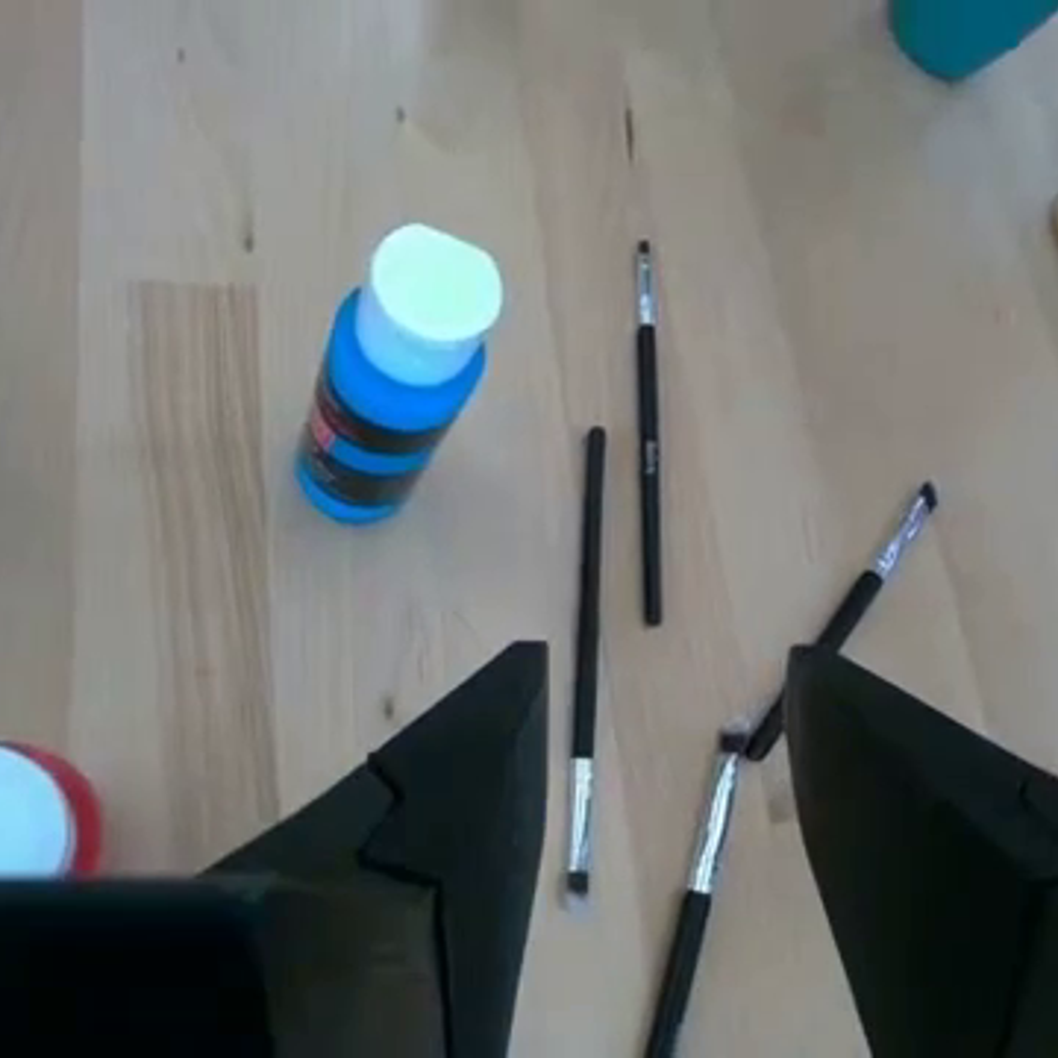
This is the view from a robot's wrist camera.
**Question:** How wide does the blue white-capped bottle @ <407, 354> measure? (Unit: mm)
**Answer:** 30 mm.

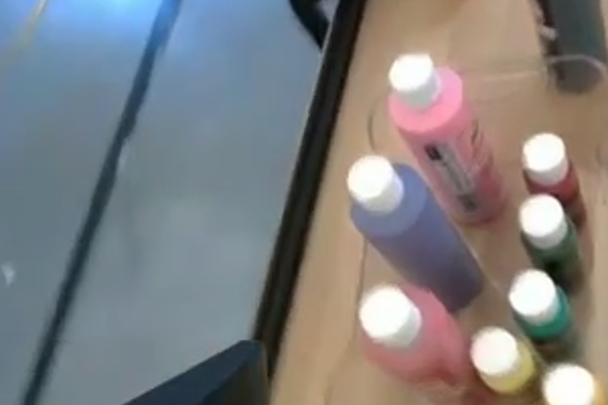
**Question:** How wide does the pink bottle @ <432, 118> measure? (Unit: mm)
**Answer:** 46 mm.

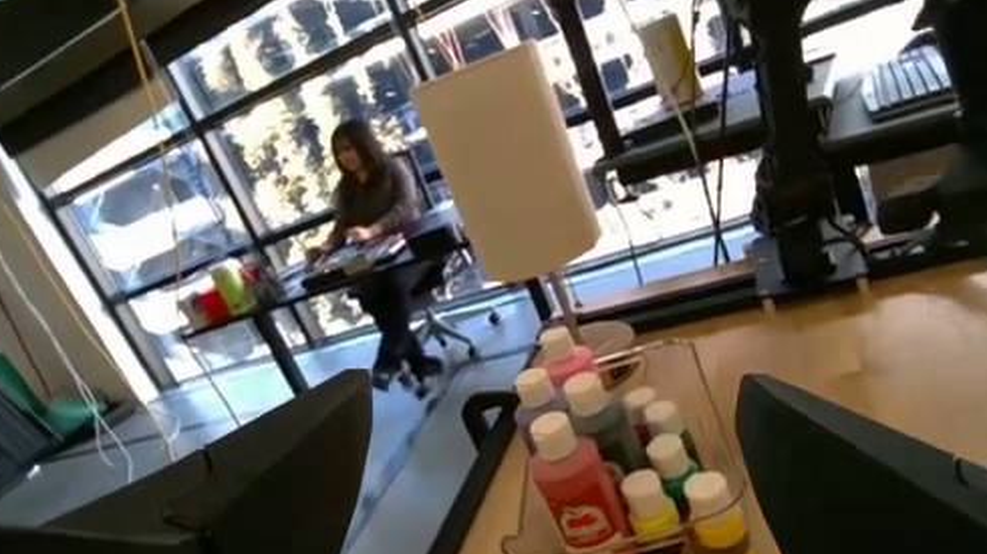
**Question:** How wide does the white lamp @ <488, 107> measure? (Unit: mm)
**Answer:** 146 mm.

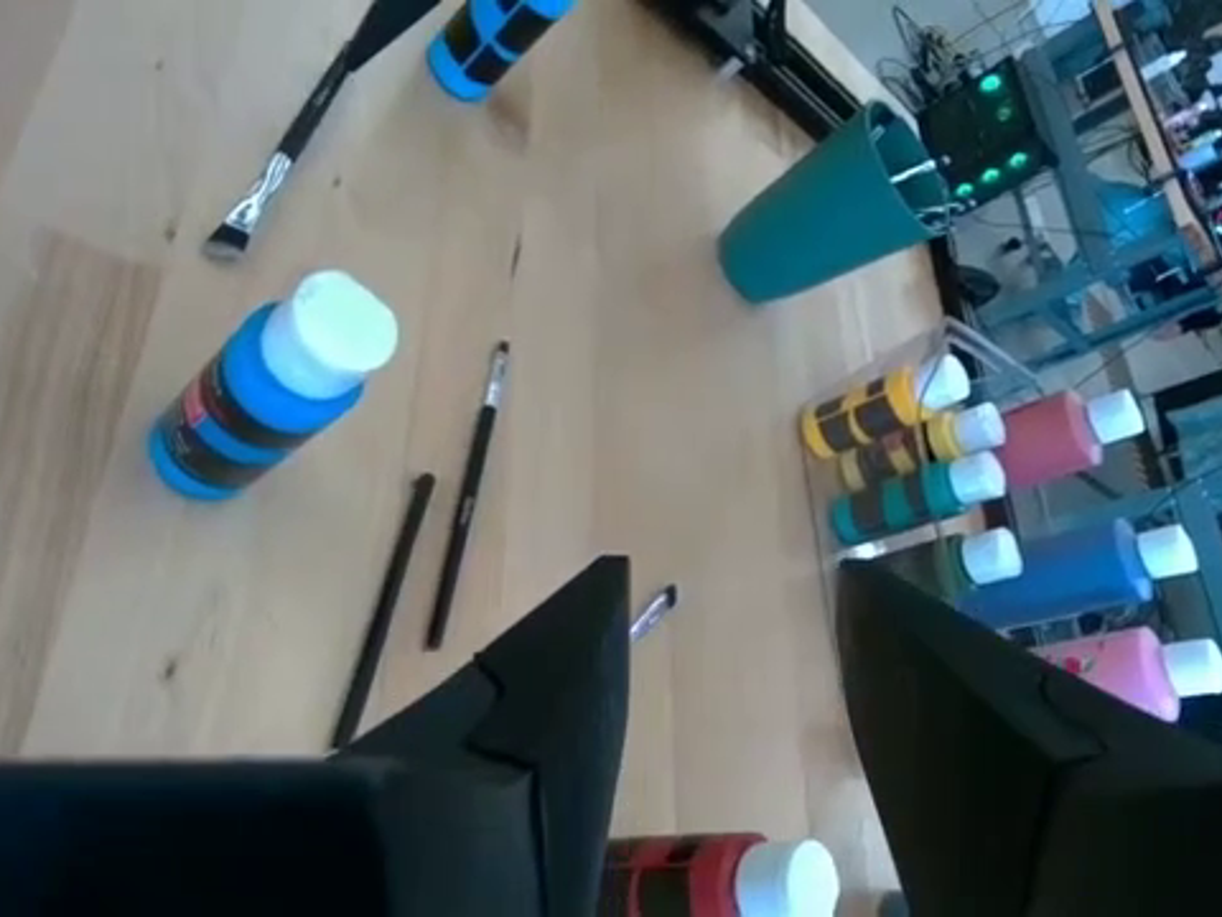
**Question:** How wide does the blue bottle @ <276, 385> measure? (Unit: mm)
**Answer:** 31 mm.

